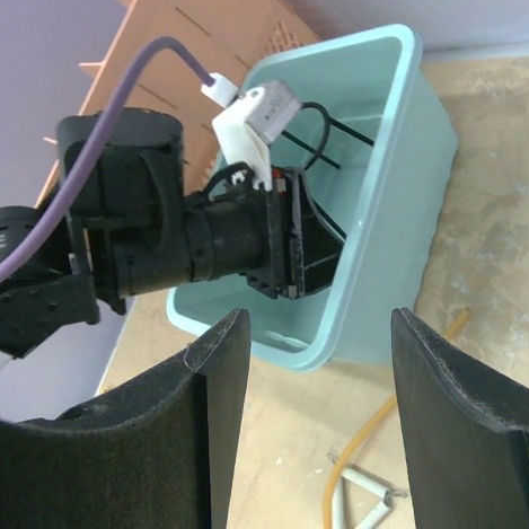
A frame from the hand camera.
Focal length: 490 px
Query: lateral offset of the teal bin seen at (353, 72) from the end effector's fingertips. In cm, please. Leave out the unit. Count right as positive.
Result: 2.9
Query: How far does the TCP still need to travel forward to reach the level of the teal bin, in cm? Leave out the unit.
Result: 35.3
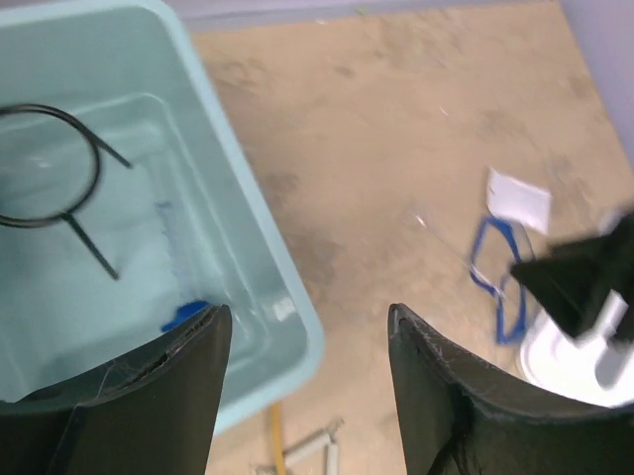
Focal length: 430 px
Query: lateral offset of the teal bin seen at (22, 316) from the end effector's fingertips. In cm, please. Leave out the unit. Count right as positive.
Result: -24.6
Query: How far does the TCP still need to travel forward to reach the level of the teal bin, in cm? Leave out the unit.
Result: 10.7
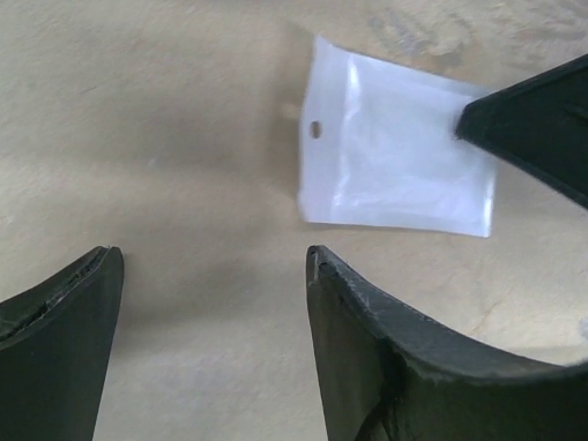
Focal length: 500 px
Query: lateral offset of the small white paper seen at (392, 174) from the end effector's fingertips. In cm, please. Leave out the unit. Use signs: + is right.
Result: 6.6
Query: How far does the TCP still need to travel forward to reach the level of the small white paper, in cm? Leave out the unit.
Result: 4.5
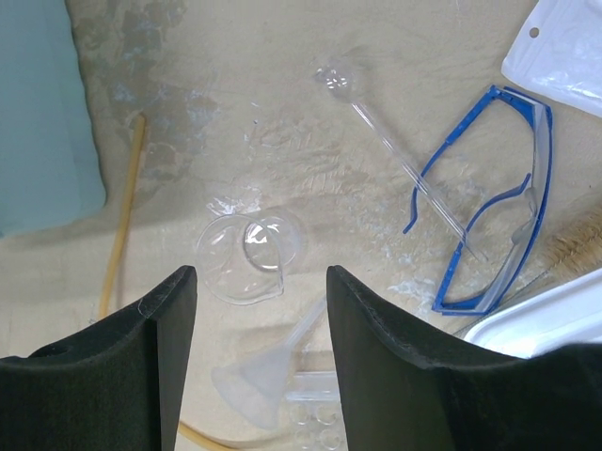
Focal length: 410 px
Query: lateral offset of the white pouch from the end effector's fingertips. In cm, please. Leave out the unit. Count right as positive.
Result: 19.1
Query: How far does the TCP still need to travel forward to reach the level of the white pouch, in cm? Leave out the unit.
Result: 15.0
